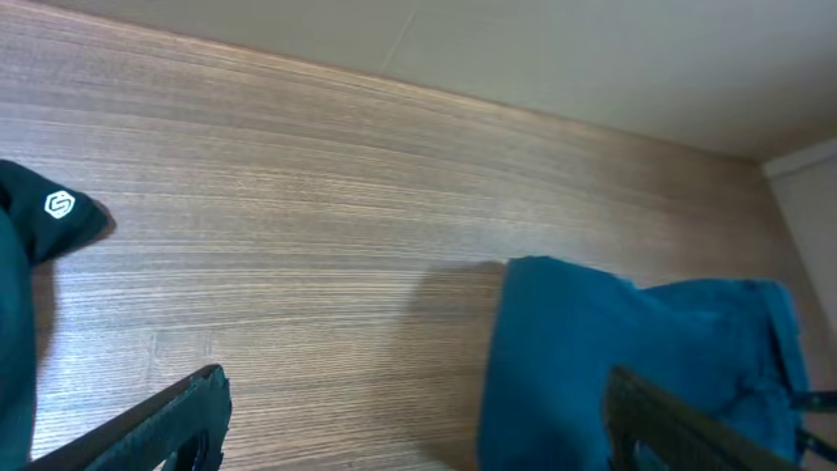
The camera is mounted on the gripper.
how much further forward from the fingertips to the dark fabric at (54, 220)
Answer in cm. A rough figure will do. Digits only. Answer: 20
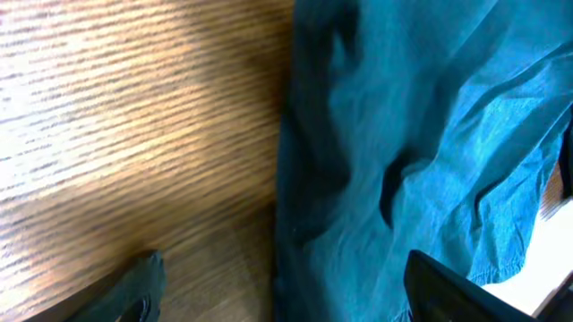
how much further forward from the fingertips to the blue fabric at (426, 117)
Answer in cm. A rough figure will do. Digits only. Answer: 6
